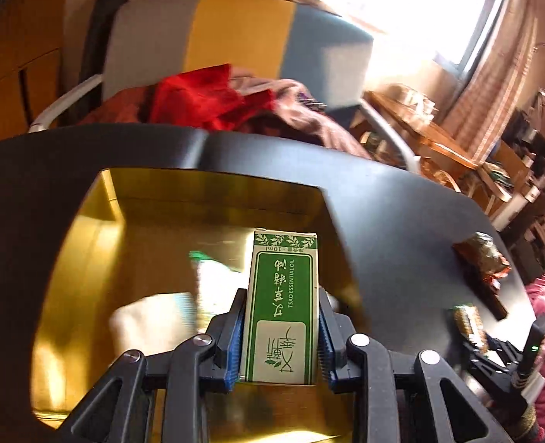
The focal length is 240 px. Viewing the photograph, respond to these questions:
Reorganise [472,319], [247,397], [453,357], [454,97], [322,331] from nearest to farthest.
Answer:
[322,331], [247,397], [453,357], [472,319], [454,97]

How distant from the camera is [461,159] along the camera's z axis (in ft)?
2.837

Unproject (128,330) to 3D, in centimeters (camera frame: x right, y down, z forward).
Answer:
(-10.3, 7.6, 13.4)

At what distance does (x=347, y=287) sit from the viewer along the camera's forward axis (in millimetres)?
216

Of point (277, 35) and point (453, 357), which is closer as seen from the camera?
point (453, 357)

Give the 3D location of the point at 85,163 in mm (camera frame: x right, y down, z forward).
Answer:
(-319, -103, 306)

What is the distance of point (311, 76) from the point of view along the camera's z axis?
2.704ft

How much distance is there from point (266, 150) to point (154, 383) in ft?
1.343

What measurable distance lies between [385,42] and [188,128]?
4.119 feet

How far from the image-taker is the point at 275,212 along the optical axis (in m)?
0.309

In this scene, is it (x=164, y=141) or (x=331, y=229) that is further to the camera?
(x=164, y=141)

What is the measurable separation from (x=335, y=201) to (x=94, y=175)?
0.390 meters

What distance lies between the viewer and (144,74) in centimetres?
72.3

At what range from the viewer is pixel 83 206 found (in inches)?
7.36

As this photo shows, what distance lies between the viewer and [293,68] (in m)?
0.797

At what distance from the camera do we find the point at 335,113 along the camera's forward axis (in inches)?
36.66

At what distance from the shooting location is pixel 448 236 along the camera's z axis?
403mm

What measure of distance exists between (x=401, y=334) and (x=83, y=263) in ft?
1.221

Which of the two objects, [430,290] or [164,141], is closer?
[430,290]

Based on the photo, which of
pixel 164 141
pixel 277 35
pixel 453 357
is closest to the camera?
pixel 453 357

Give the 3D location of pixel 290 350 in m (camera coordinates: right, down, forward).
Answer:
(0.007, 0.049, 0.082)

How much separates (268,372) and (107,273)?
21.1 centimetres

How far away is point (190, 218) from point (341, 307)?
0.196 m
